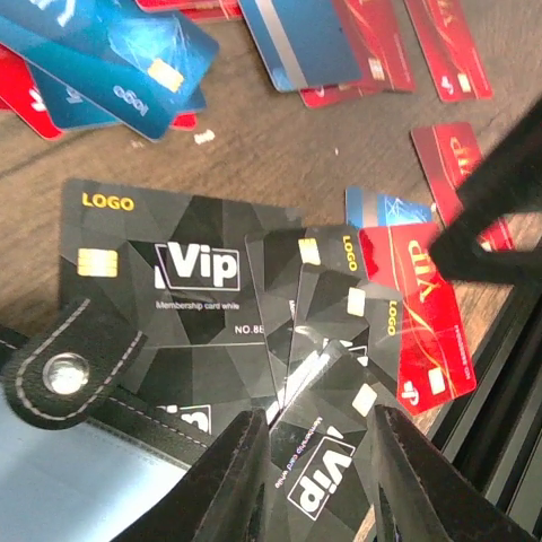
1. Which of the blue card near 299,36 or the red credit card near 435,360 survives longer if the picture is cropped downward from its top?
The red credit card
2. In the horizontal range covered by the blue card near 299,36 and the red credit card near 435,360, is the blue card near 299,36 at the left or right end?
Left
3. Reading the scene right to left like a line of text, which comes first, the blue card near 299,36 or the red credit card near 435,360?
The red credit card
